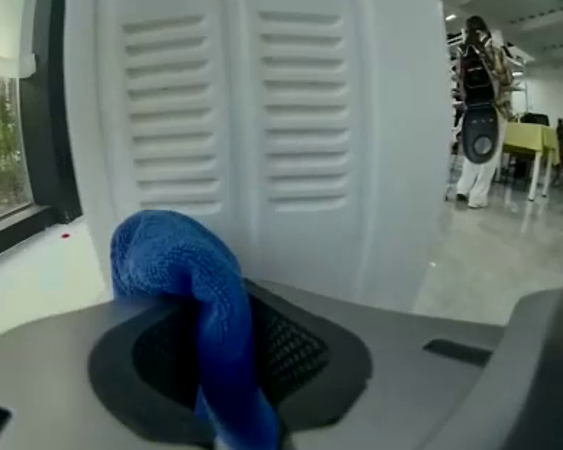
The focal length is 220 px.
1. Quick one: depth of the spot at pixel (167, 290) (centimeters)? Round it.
It's 8 cm away.
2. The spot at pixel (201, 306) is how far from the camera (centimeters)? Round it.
Approximately 8 cm.
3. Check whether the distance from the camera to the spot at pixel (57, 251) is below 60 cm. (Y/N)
Y
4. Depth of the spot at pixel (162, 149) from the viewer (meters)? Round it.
I'd estimate 0.11 m.
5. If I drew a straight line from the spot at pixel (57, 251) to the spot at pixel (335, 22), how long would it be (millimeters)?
Approximately 539 mm.
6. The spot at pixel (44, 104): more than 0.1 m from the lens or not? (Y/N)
Y
